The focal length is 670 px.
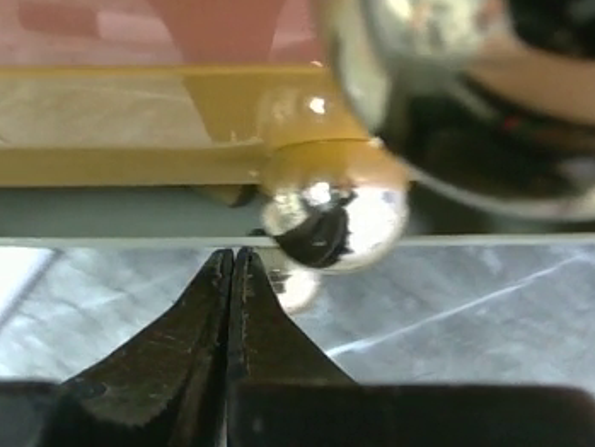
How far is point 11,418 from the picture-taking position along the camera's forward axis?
0.107 ft

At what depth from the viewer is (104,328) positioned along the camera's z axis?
0.767 feet

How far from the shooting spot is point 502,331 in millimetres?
248

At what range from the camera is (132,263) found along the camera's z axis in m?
0.236

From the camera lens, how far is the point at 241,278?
0.128 meters

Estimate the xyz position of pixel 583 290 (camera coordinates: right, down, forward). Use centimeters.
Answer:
(10.4, 2.4, 25.2)

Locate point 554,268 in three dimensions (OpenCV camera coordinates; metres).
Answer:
(0.094, 0.016, 0.251)

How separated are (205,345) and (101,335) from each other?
5.99 inches

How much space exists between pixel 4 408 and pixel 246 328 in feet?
0.221

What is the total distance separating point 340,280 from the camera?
0.797ft

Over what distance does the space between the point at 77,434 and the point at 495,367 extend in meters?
0.228

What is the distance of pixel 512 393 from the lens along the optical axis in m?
0.035

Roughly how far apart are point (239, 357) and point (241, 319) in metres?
0.015

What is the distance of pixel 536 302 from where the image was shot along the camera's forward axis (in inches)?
9.84

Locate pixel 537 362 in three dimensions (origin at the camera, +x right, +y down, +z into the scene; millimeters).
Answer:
(86, 50, 249)

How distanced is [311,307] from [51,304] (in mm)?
91

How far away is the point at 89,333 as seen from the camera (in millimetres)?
233
